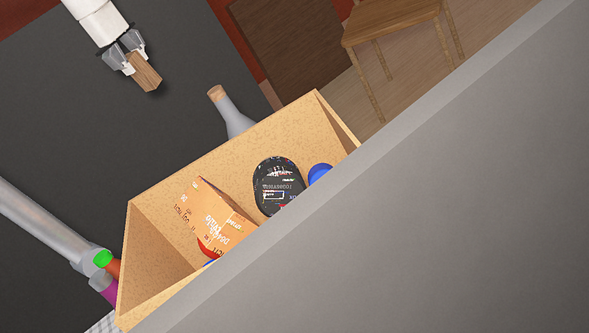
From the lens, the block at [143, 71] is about ninety-five centimetres away.
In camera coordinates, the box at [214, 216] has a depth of seventy-one centimetres.
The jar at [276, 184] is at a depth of seventy-four centimetres.
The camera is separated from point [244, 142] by eighty-seven centimetres.
